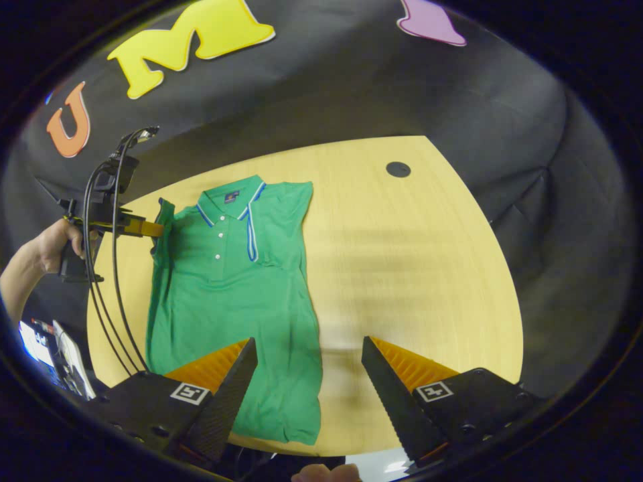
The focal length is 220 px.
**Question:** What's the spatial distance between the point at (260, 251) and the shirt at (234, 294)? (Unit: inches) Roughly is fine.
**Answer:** 4

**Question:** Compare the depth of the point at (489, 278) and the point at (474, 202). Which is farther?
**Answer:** point at (474, 202)

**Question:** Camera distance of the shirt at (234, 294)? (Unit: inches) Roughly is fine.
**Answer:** 13

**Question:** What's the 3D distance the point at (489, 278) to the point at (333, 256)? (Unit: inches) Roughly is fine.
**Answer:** 11

